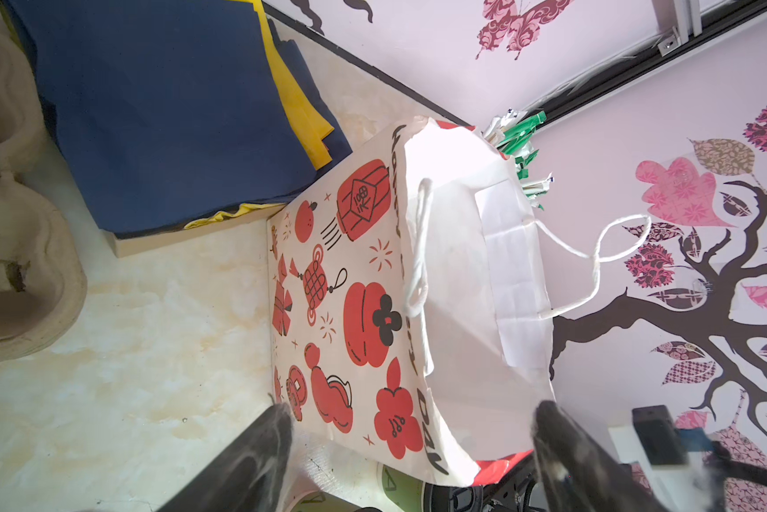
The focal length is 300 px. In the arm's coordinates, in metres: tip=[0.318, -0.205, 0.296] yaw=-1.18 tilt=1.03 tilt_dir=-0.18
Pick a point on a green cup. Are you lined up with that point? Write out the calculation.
Green cup: at (318, 510)
Where the gripper would land if lowered straight down: (213, 384)
Gap right in the image ~ 0.097 m
Gap up in the image ~ -0.107 m
Image right, in the arm's axes = (cos(yaw), sin(yaw)) = (cos(-1.18), sin(-1.18)) = (0.381, -0.925)
Image up, in the arm's axes = (-sin(yaw), cos(yaw)) = (0.925, 0.381)
Move = gap right * image right + gap up * image up = 0.097 * (0.381, -0.925) + (-0.107) * (0.925, 0.381) = (-0.062, -0.130) m
New position = tip + move = (0.318, -0.205) + (-0.062, -0.130) = (0.256, -0.335) m
Length of the move = sqrt((-0.062)**2 + (-0.130)**2) = 0.144 m
Lined up (within 0.02 m)? 0.144 >= 0.02, so no
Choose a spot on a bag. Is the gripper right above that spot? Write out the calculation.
Bag: at (412, 341)
Where the gripper would land if lowered straight down: (213, 384)
Gap right in the image ~ 0.043 m
Gap up in the image ~ 0.028 m
Image right, in the arm's axes = (cos(yaw), sin(yaw)) = (cos(-1.18), sin(-1.18)) = (0.381, -0.925)
Image up, in the arm's axes = (-sin(yaw), cos(yaw)) = (0.925, 0.381)
Move = gap right * image right + gap up * image up = 0.043 * (0.381, -0.925) + 0.028 * (0.925, 0.381) = (0.042, -0.029) m
New position = tip + move = (0.318, -0.205) + (0.042, -0.029) = (0.360, -0.234) m
Length of the move = sqrt(0.042**2 + (-0.029)**2) = 0.051 m
Lined up (within 0.02 m)? 0.051 >= 0.02, so no
